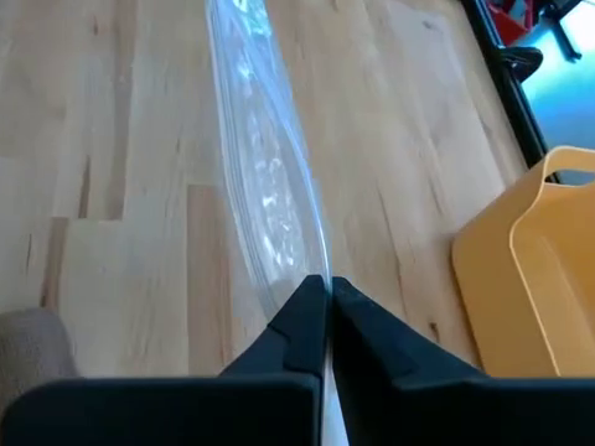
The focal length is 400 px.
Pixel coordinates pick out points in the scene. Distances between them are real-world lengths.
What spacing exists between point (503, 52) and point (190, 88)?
438 millimetres

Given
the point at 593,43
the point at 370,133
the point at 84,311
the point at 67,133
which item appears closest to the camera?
the point at 84,311

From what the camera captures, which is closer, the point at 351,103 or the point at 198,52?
the point at 198,52

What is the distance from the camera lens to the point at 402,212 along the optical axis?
1.243ft

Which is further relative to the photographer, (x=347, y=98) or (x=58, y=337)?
(x=347, y=98)

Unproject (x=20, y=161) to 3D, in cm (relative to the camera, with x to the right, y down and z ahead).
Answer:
(-18.6, -4.1, 26.4)

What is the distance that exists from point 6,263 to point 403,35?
1.592 feet

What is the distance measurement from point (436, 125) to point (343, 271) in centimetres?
23.0

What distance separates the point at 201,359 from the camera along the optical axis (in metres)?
0.257

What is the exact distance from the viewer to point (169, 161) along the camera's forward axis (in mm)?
308

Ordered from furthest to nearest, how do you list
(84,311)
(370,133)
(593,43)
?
(593,43) > (370,133) > (84,311)

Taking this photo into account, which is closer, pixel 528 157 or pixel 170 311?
pixel 170 311

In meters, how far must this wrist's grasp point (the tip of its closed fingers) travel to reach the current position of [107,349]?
0.188

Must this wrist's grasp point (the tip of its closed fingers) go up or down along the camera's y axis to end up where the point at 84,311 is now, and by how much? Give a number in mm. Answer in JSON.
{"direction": "down", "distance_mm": 35}

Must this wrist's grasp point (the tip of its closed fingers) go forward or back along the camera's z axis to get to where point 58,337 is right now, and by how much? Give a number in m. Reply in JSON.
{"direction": "forward", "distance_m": 0.110}

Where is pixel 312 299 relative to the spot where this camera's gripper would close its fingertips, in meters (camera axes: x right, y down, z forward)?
(-0.005, -0.002, -0.019)

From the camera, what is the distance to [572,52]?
266.7cm

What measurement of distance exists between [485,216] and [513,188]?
0.035 metres

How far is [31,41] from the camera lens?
30.5 cm

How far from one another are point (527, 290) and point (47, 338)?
0.307 meters

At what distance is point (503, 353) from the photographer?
312 mm

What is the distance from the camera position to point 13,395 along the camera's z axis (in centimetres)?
18.1

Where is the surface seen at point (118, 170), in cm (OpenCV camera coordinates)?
(-13.0, -3.8, 28.9)

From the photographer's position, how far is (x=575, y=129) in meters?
2.288

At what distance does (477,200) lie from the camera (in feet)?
1.409

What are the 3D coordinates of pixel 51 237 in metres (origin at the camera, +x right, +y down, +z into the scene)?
(-0.157, 0.009, 0.253)

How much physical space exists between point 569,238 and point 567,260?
0.083ft
